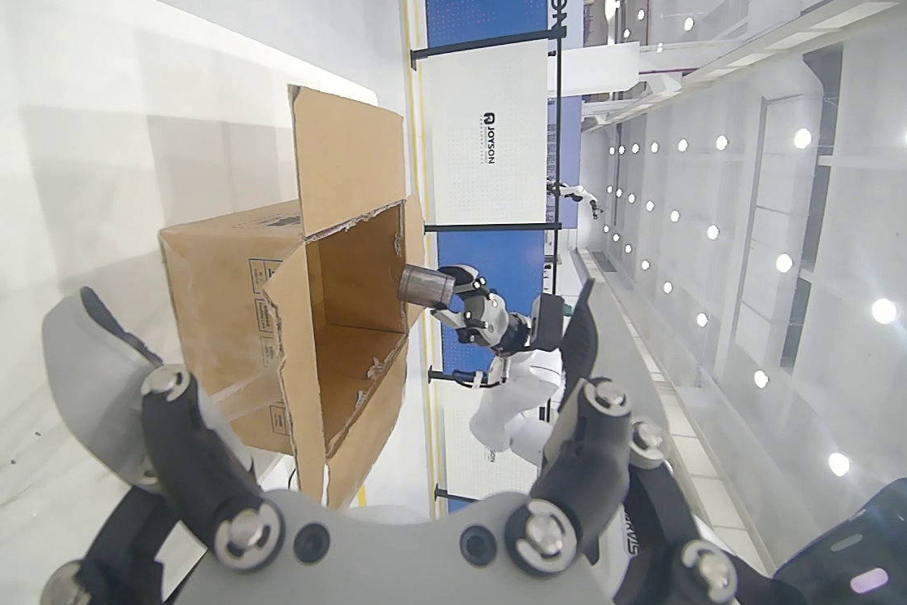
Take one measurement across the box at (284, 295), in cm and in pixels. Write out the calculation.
True span ~ 35.1 cm
Edge pixels: (254, 446), (326, 95)
Span in pixels = sqrt((326 - 254)**2 + (446 - 95)**2) = 358 px
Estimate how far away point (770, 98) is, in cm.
435.6
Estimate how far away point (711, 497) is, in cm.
461.6
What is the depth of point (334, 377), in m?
0.525
